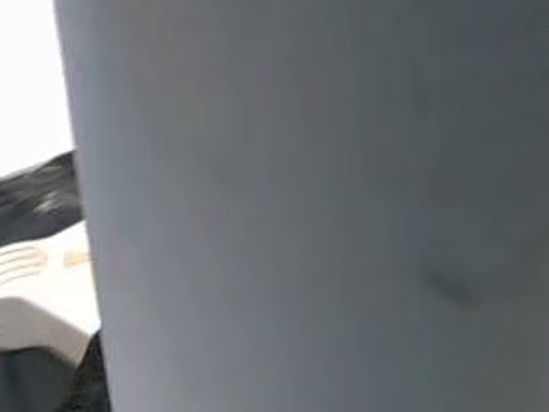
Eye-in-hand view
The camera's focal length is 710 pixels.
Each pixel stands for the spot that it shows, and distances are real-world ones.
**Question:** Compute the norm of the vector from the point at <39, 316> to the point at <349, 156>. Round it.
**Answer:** They're about 33 cm apart.

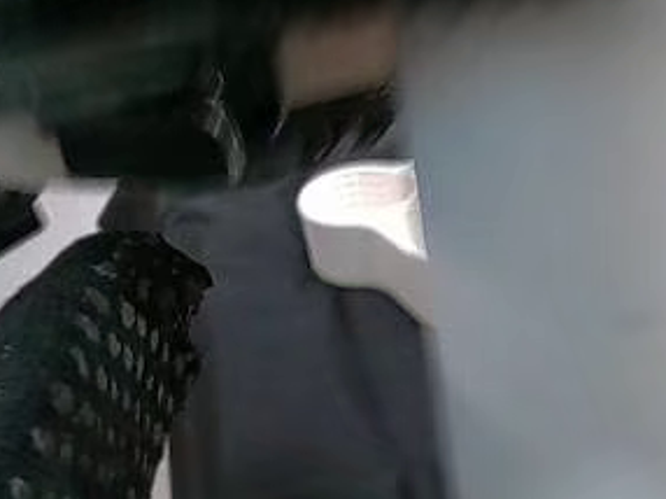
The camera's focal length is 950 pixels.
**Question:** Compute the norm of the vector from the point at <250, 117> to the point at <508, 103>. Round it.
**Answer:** They're about 3 cm apart.

